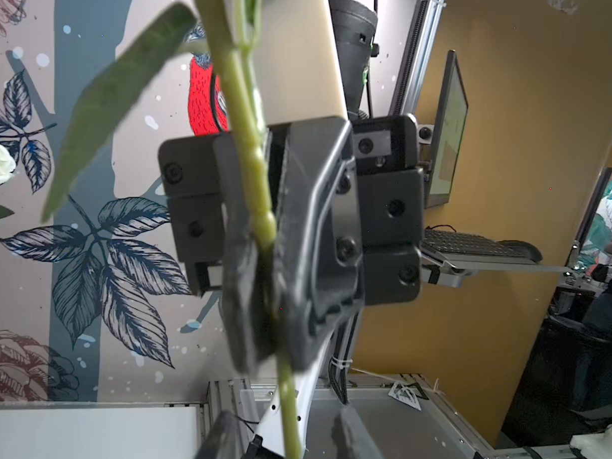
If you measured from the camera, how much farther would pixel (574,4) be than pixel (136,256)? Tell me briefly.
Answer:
Roughly 0.253m.
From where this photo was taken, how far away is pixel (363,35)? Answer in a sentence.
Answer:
It's roughly 0.191m from the lens.
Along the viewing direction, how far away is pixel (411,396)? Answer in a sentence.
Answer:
I'd say 0.850m.
